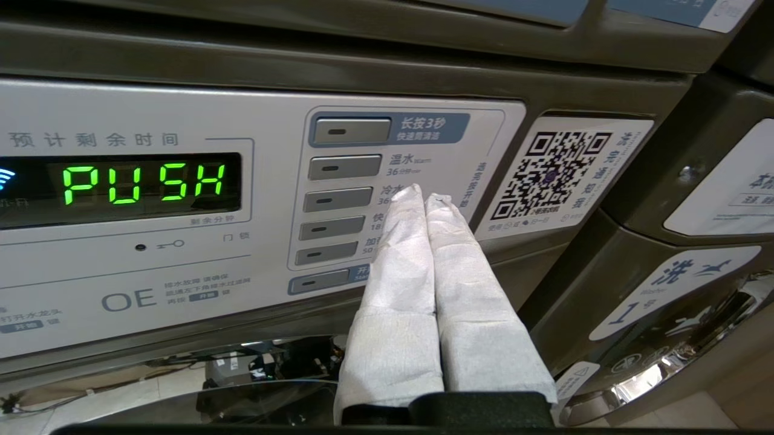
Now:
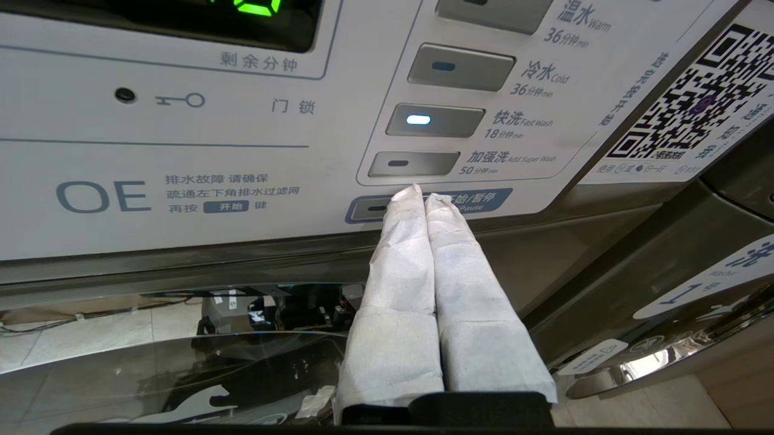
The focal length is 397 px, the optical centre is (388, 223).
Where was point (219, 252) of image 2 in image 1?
[202, 326]
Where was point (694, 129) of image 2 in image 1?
[555, 191]
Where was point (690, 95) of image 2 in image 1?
[536, 173]
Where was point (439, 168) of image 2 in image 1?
[346, 253]
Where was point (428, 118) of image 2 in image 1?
[325, 227]
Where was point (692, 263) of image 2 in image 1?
[621, 285]
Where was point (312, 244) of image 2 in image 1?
[268, 313]
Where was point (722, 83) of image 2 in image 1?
[556, 162]
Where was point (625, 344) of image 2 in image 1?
[596, 365]
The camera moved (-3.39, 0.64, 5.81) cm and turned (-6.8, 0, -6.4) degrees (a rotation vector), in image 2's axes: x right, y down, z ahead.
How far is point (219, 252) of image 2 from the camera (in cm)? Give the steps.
Match in image 1: (202, 326)
Lens distortion: small
Without the rotation = (202, 326) rotated by (6.8, 0, 6.4) degrees = (198, 256)
Disparity in x = 198 - 219 = -21 px
Pixels from centre = 198 - 388 = -190 px
Depth = (focal length · move right - pixels from centre · move ahead) / disparity = (397 · (-3.39) - (-190) · 5.81) / (-21) = (-1345.83 - (-1103.9)) / (-21) = -241.93 / (-21) = 11.5 cm
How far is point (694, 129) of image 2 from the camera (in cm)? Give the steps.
Match in image 1: (555, 191)
Lens distortion: small
Without the rotation = (555, 191) rotated by (6.8, 0, 6.4) degrees = (563, 162)
Disparity in x = 563 - 694 = -131 px
Pixels from centre = 563 - 388 = 175 px
Depth = (focal length · move right - pixels from centre · move ahead) / disparity = (397 · (-3.39) - 175 · 5.81) / (-131) = (-1345.83 - 1016.75) / (-131) = -2362.58 / (-131) = 18.0 cm
